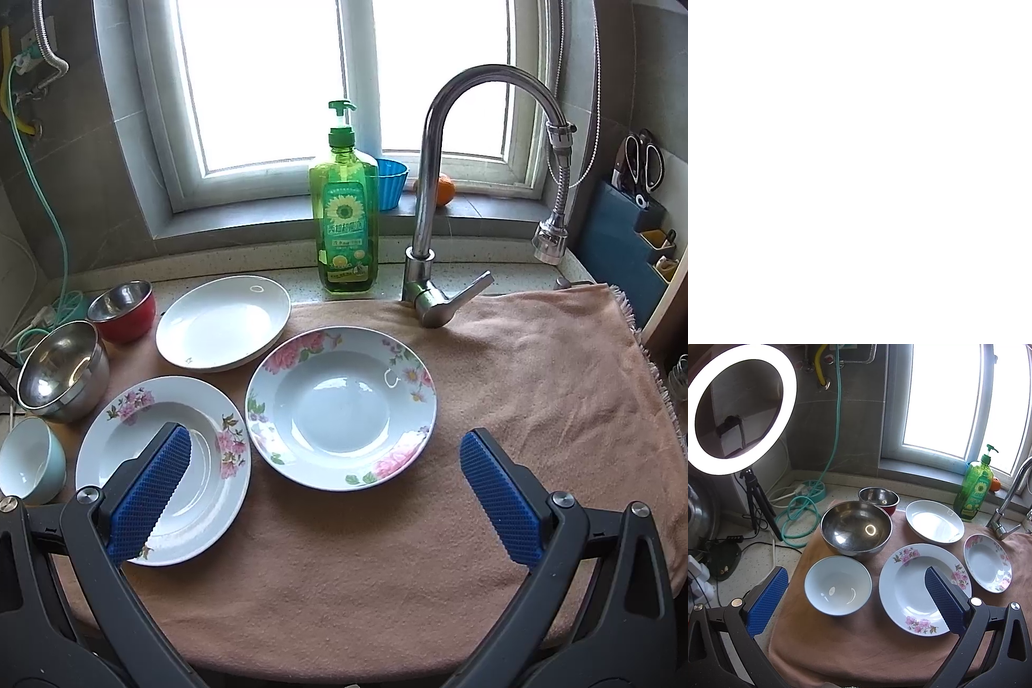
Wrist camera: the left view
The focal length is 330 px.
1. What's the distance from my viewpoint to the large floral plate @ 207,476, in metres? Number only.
0.261
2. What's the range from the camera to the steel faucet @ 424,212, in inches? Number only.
13.4
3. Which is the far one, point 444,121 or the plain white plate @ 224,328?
plain white plate @ 224,328
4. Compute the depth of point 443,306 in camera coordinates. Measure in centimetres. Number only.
36.7
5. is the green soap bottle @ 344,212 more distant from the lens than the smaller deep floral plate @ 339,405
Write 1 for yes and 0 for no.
1
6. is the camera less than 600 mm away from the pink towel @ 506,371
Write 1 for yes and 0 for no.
1
